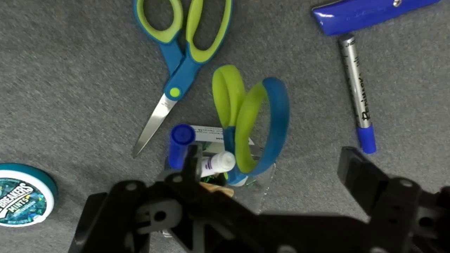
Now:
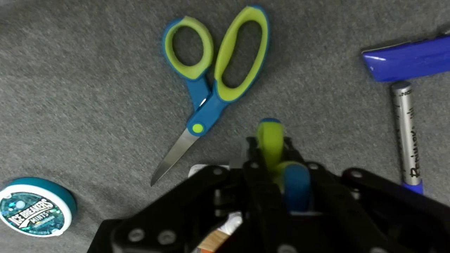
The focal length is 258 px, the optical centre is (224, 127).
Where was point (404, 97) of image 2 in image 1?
[350, 47]
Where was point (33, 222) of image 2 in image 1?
[12, 211]
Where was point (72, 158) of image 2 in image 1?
[49, 138]
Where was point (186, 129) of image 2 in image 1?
[163, 95]
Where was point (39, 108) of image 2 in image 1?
[10, 87]
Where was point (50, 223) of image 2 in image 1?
[31, 210]
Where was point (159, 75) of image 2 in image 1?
[133, 43]
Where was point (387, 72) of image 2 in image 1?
[335, 26]
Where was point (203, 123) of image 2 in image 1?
[179, 87]
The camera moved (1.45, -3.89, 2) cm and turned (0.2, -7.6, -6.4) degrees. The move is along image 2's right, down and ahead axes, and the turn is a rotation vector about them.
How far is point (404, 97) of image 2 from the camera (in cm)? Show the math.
Match in image 1: (350, 47)
Lens distortion: small
Without the rotation = (350, 47) rotated by (-0.2, 7.6, 6.4) degrees = (404, 59)
Disparity in y = 59 - 97 = -38 px
Pixels from centre = 59 - 127 = -68 px
Depth = (focal length * move down - pixels from centre * move ahead) / disparity = (258 * (-3.89) - (-68) * 2) / (-38) = (-1003.62 - (-136)) / (-38) = -867.62 / (-38) = 22.8 cm
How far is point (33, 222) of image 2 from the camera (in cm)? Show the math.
Match in image 1: (12, 211)
Lens distortion: small
Without the rotation = (12, 211) rotated by (-0.2, 7.6, 6.4) degrees = (57, 184)
Disparity in y = 184 - 222 = -38 px
Pixels from centre = 184 - 127 = 57 px
Depth = (focal length * move down - pixels from centre * move ahead) / disparity = (258 * (-3.89) - 57 * 2) / (-38) = (-1003.62 - 114) / (-38) = -1117.62 / (-38) = 29.4 cm
